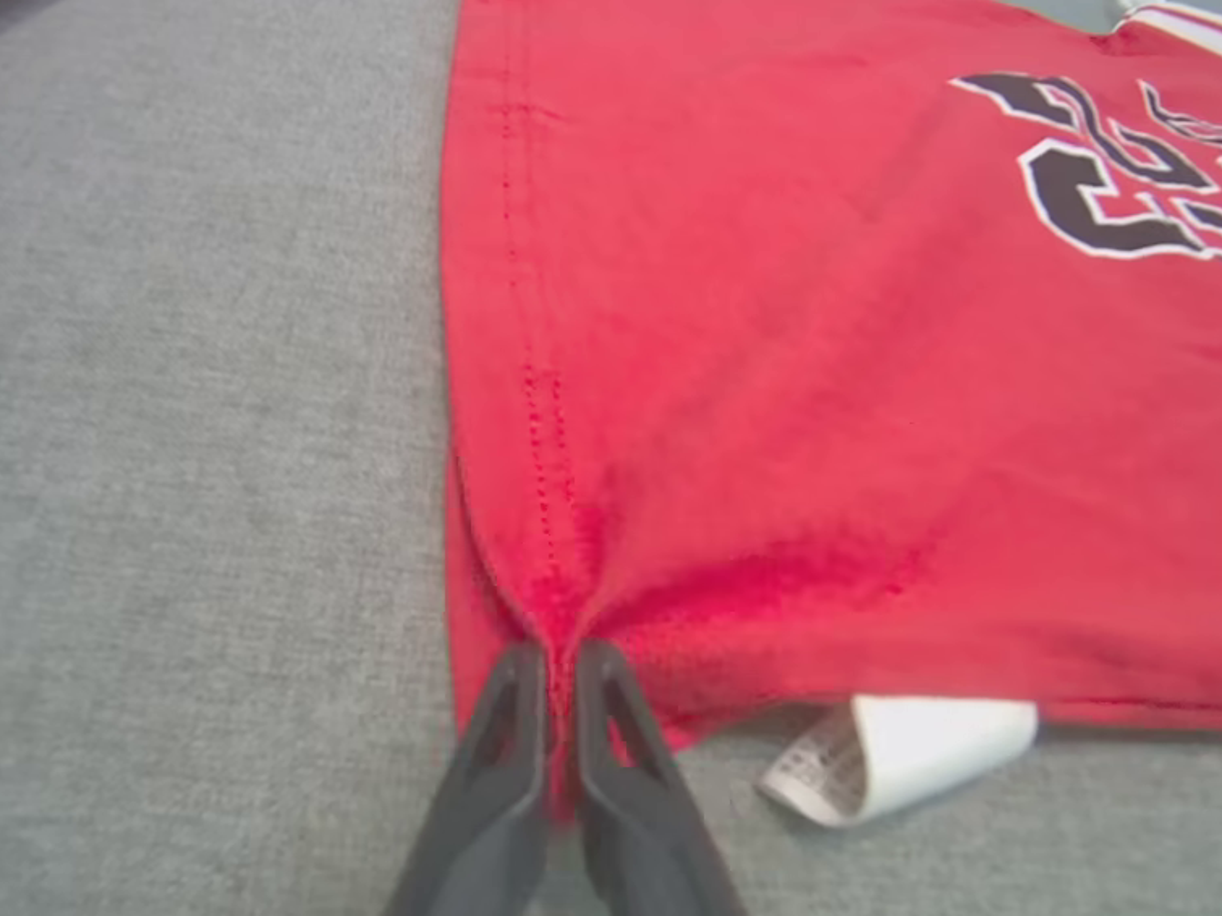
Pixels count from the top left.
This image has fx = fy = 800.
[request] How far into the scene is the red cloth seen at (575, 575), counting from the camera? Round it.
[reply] 11 cm.
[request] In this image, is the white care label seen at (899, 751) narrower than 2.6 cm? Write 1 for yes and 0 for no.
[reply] 1
